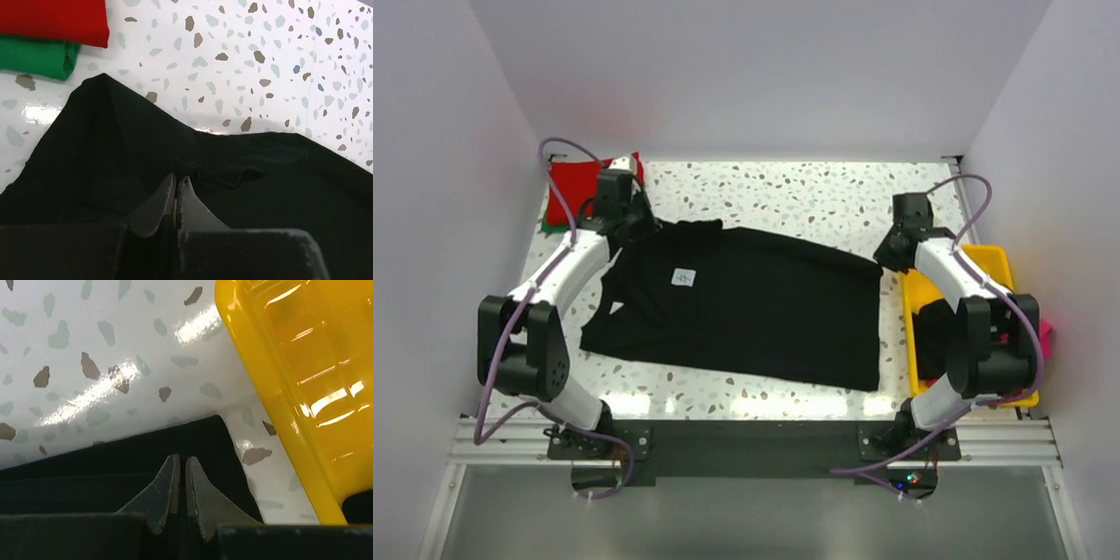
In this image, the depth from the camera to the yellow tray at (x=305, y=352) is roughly 185 millimeters.
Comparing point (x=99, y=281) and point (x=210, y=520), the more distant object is point (x=99, y=281).
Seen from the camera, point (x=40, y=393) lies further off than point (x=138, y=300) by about 32 millimeters.
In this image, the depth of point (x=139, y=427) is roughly 224 millimeters.
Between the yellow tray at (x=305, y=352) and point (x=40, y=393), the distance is 188 millimeters.
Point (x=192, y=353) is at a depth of 202 millimeters.
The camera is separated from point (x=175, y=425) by 218 millimeters.
